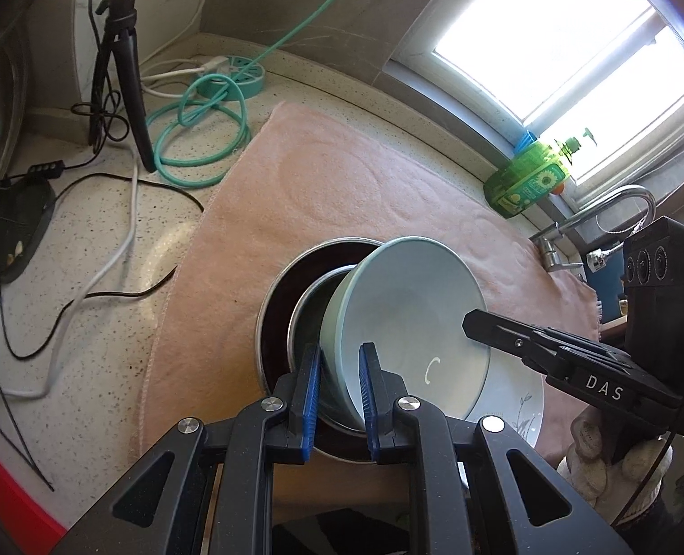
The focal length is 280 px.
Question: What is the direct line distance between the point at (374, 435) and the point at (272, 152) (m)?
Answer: roughly 0.274 m

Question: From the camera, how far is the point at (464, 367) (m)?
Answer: roughly 0.160 m

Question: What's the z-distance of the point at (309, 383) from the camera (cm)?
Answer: roughly 9.0 cm

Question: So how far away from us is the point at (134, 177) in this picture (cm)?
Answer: roughly 21.4 cm

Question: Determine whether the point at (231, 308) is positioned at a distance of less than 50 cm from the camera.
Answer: yes

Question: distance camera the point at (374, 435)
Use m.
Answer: roughly 0.070 m

